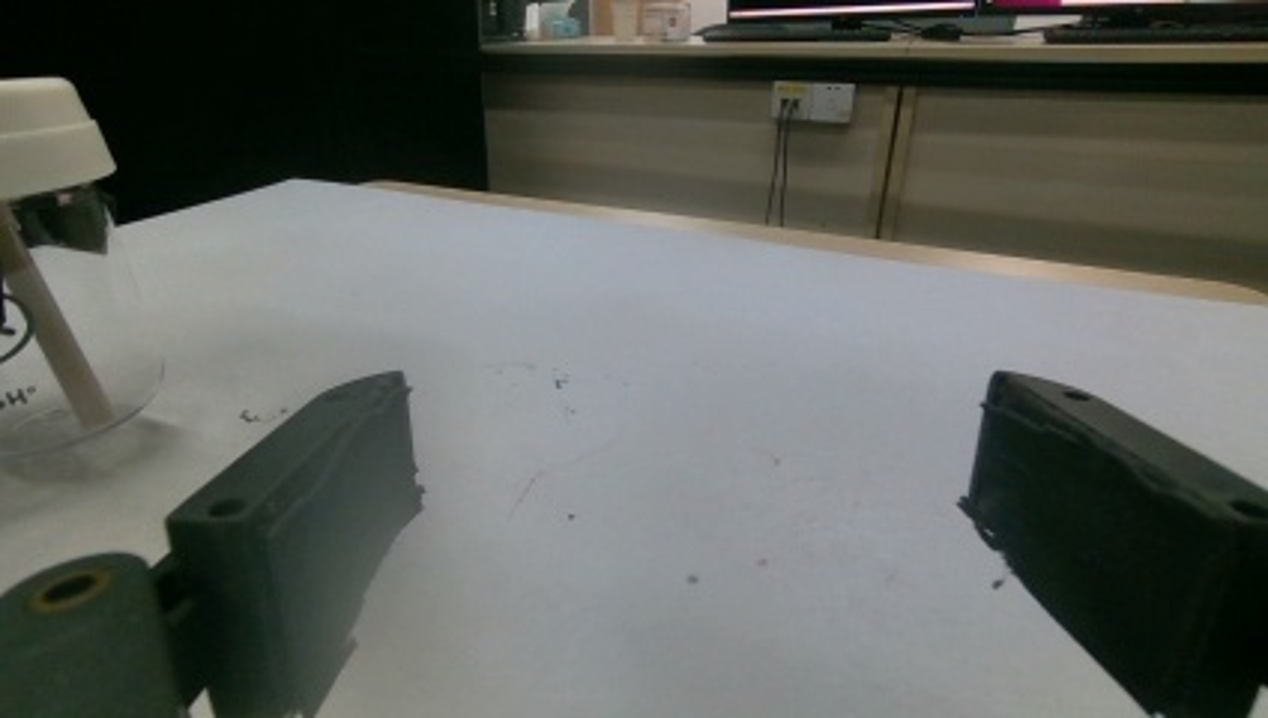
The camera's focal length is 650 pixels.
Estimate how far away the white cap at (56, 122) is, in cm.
20.7
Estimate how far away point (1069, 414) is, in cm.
8.0
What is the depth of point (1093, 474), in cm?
7.5
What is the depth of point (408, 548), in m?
0.20
